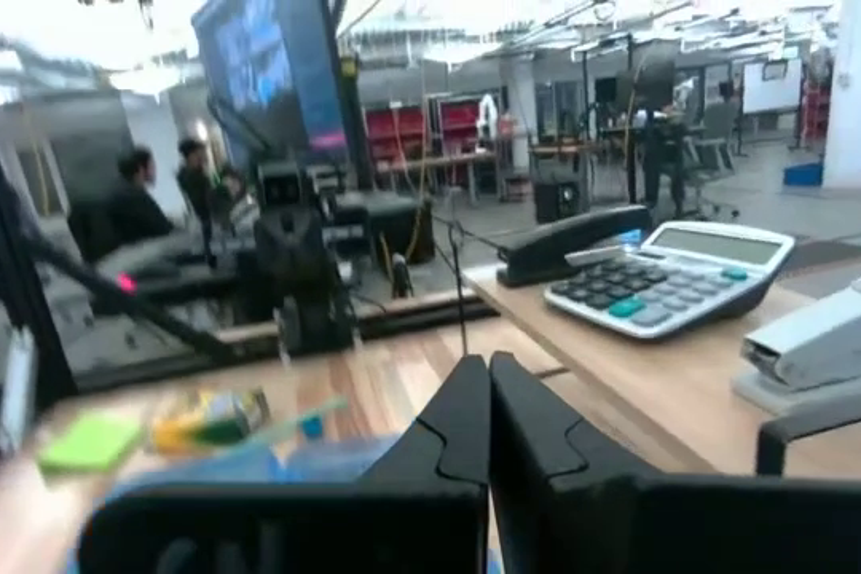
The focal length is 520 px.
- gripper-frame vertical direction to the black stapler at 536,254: down
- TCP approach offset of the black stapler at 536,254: 366 mm
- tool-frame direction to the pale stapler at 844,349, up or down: down
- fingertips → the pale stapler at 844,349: 226 mm
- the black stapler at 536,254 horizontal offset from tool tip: right: 88 mm
